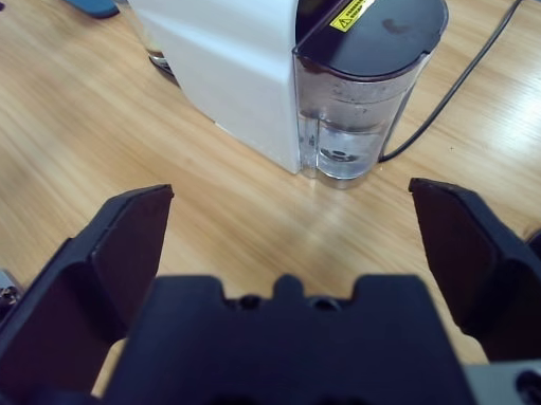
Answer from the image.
Could you estimate how far pixel column 227, row 131 is from the camera in mm? Use a full sentence. -> The distance between the lens and pixel column 227, row 131 is 386 mm.
What's the camera's distance to pixel column 398, row 95 in mm? Use a full sentence. -> The distance from the camera to pixel column 398, row 95 comes out to 210 mm.
Which is nearest the camera out of pixel column 160, row 14 and pixel column 455, row 272? Use a full sentence. -> Checking pixel column 160, row 14 against pixel column 455, row 272, the one with less depth is pixel column 455, row 272.
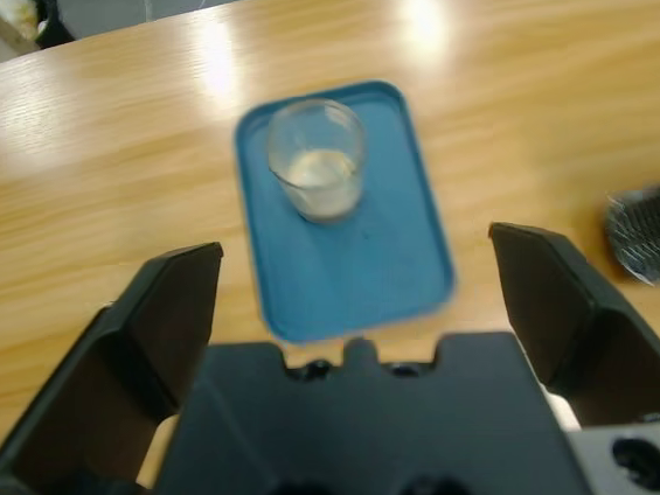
Could you estimate how far pixel column 369, row 267 is from the camera in mm? Use a full sentence. -> The distance between the lens and pixel column 369, row 267 is 309 mm.
What's the camera's distance to pixel column 520, row 300 in mm? Use a full sentence. -> The distance from the camera to pixel column 520, row 300 comes out to 99 mm.
Which is nearest the camera out of pixel column 491, row 83 and pixel column 168, row 320? Use a full sentence. -> Checking pixel column 491, row 83 against pixel column 168, row 320, the one with less depth is pixel column 168, row 320.
